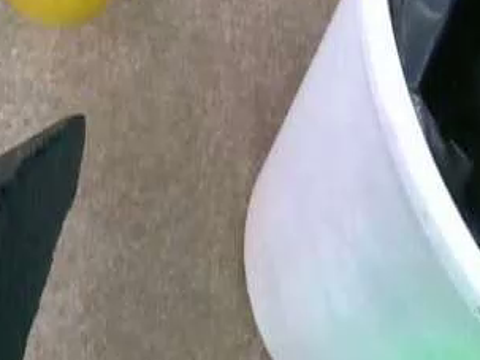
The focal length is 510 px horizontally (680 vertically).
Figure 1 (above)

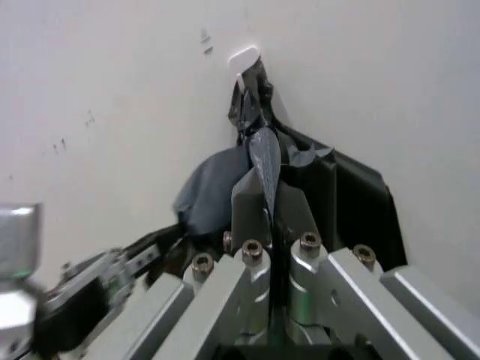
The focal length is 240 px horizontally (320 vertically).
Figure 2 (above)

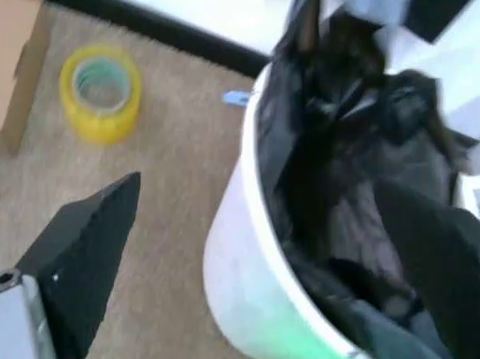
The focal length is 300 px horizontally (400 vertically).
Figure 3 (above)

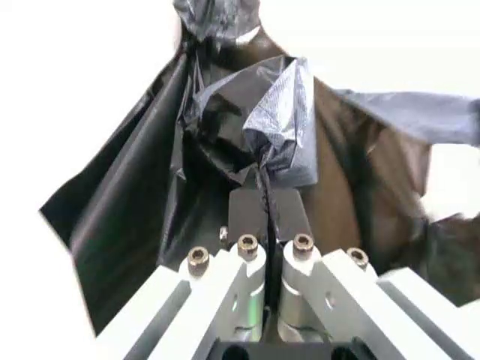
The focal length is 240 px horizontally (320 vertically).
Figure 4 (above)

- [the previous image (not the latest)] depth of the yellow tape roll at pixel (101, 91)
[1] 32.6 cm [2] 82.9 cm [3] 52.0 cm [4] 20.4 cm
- 3
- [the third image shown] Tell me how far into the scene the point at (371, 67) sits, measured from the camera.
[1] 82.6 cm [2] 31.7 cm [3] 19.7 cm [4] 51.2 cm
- 2
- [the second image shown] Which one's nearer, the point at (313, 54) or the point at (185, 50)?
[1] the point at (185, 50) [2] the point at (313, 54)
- 2
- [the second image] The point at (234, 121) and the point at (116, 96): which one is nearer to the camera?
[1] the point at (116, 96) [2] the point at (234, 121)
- 2
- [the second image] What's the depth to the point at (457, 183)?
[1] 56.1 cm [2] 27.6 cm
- 2
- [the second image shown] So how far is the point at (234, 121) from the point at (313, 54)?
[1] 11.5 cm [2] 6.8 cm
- 1
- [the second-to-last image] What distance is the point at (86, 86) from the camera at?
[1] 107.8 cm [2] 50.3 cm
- 2
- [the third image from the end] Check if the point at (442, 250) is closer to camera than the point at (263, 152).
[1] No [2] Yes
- 1
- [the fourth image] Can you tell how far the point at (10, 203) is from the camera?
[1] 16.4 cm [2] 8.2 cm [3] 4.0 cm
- 1
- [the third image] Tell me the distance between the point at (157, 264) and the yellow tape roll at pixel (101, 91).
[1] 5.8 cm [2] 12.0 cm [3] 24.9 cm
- 3
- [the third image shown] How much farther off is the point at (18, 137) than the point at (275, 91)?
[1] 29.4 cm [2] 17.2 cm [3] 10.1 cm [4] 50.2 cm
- 2
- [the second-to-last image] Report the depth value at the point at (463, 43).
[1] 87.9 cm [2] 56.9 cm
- 2
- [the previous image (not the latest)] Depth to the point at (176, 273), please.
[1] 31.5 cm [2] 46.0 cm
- 2
